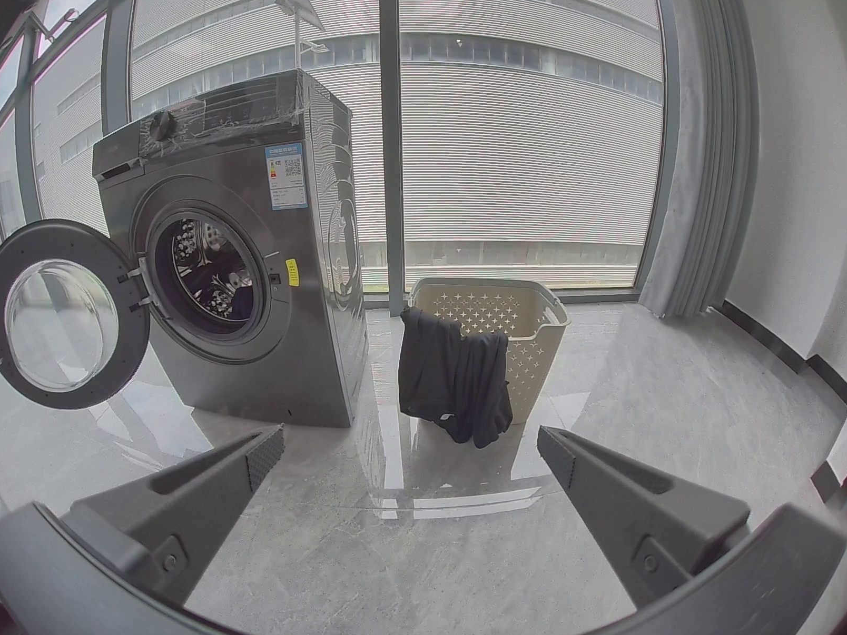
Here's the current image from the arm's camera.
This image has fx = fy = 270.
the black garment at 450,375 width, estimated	23.2 cm
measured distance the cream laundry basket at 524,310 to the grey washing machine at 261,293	70.5 cm
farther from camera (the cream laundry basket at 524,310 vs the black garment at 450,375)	the cream laundry basket
